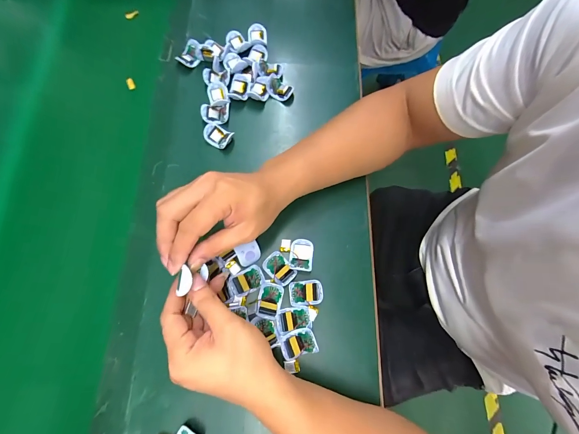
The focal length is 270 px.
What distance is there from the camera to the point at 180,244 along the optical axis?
0.794ft

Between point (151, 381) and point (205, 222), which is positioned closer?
point (205, 222)

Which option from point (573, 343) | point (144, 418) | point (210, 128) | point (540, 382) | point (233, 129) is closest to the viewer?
point (573, 343)

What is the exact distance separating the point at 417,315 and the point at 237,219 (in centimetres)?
37.9

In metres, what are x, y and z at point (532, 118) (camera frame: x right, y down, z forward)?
(0.217, -0.088, 0.246)

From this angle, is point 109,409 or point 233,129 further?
point 233,129

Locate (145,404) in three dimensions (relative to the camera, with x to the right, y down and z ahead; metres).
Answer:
(-0.166, 0.215, 0.313)

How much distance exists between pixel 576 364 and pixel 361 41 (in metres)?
0.799

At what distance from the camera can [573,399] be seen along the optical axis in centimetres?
20.7

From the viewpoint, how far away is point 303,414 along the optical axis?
24.0 centimetres

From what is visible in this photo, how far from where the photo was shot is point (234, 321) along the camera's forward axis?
0.825ft

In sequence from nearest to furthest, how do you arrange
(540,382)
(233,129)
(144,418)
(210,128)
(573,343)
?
(573,343) < (540,382) < (144,418) < (210,128) < (233,129)

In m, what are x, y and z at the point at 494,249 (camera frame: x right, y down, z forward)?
(0.213, 0.034, 0.287)

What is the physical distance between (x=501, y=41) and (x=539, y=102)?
7.3 cm

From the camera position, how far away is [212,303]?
0.259 meters

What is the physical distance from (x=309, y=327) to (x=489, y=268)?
209 millimetres

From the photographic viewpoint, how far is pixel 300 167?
0.322m

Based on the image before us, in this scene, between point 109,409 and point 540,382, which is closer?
point 540,382

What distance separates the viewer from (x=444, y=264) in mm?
408

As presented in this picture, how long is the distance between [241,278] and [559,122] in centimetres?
34.6

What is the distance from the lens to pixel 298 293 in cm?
35.0

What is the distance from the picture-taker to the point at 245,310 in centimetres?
34.0

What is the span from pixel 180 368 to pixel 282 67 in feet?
1.441
